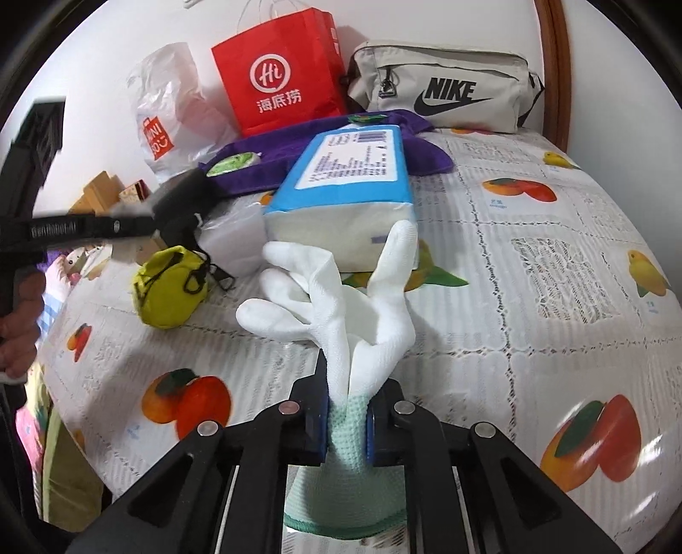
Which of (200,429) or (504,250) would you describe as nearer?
(200,429)

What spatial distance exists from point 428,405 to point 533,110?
2.277ft

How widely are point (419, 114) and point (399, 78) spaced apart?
0.077 metres

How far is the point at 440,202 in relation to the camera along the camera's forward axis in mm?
217

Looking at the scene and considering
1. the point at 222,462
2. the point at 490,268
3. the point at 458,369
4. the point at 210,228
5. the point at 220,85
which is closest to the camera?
the point at 222,462

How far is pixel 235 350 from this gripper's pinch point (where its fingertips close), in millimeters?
74

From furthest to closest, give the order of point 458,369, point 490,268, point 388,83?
1. point 388,83
2. point 490,268
3. point 458,369

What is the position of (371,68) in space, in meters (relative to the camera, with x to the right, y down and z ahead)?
(0.044, -0.398, 0.347)

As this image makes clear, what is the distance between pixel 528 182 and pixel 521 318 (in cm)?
19.5

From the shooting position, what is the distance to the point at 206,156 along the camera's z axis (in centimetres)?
45.4

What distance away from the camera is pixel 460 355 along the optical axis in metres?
0.122

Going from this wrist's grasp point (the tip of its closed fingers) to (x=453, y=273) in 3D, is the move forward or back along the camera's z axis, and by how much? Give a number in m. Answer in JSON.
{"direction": "forward", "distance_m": 0.032}

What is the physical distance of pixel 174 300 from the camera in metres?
0.168

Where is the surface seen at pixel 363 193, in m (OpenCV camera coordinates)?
(0.009, -0.054, 0.140)

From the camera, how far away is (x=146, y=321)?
6.19 inches

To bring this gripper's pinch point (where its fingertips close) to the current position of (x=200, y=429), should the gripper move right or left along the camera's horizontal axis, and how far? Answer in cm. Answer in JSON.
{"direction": "left", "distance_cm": 4.6}

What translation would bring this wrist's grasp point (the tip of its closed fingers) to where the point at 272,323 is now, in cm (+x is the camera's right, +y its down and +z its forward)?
(-3.9, -1.9, 0.1)

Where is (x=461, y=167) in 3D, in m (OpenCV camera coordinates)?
(0.135, -0.144, 0.263)

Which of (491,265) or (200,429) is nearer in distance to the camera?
(200,429)

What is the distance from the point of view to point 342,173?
158 mm

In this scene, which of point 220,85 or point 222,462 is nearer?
point 222,462

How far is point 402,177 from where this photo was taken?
145 mm

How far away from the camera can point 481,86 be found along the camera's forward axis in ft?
0.992

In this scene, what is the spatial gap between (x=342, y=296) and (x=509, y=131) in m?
0.482

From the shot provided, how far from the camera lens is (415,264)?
0.546ft

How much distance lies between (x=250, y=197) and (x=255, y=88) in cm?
29.7

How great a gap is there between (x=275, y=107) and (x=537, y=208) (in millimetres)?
480
